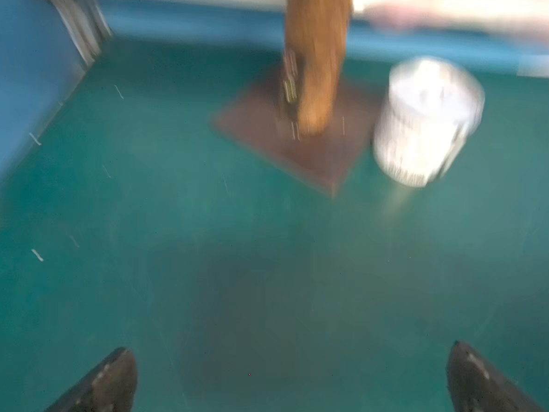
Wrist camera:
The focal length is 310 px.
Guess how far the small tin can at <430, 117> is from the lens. Roughly 0.230 metres.
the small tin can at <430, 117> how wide Roughly 0.068 metres.
